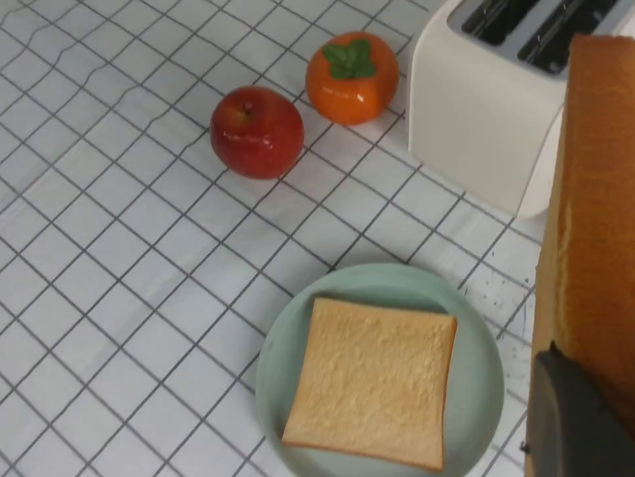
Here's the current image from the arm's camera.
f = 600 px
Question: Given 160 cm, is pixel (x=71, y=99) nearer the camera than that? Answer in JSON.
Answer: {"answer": true}

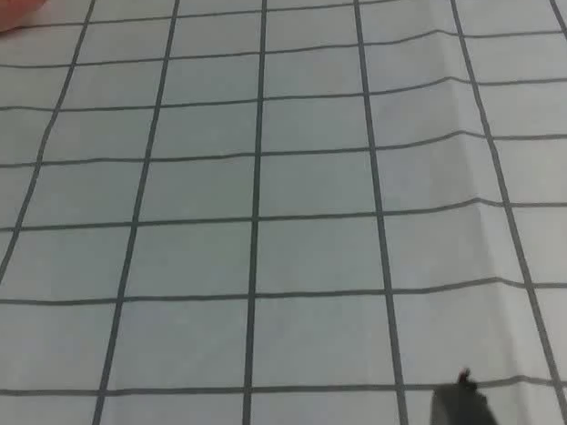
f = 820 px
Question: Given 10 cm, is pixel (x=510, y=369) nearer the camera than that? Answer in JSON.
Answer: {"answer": false}

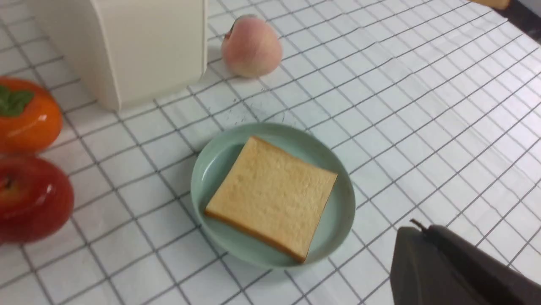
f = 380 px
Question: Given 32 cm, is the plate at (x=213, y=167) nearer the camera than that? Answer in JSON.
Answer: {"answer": false}

